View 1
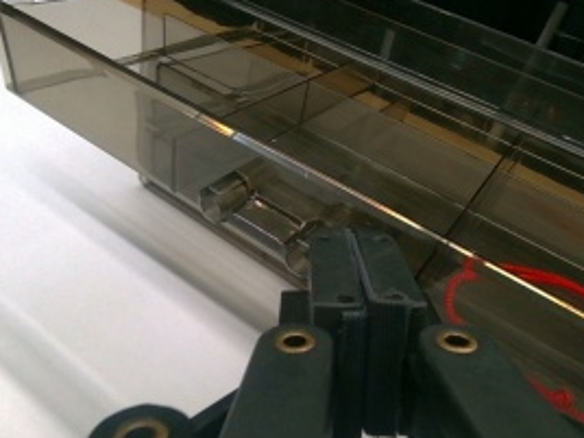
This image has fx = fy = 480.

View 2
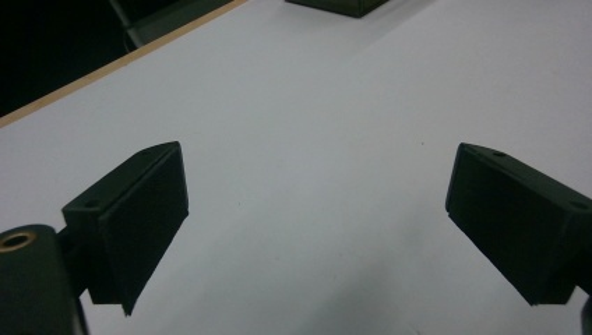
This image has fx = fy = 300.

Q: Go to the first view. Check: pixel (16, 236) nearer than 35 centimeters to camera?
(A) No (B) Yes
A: B
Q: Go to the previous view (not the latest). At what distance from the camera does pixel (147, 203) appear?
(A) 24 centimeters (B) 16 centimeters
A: A
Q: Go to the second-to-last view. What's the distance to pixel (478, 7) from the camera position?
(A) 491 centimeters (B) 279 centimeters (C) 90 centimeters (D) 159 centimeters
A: D
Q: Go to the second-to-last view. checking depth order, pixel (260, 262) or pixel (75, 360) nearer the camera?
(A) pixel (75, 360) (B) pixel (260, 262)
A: A
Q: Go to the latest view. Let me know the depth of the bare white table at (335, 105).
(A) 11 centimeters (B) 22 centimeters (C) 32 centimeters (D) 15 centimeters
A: B
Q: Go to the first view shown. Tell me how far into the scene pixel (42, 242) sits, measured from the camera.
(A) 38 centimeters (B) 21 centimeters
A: B
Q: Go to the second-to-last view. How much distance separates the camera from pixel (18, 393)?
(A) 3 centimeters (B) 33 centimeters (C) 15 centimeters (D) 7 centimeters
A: C
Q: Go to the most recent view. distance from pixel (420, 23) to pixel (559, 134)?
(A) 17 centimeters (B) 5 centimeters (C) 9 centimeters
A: A
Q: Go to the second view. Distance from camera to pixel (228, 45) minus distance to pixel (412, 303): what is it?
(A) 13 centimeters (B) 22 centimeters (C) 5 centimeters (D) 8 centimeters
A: B
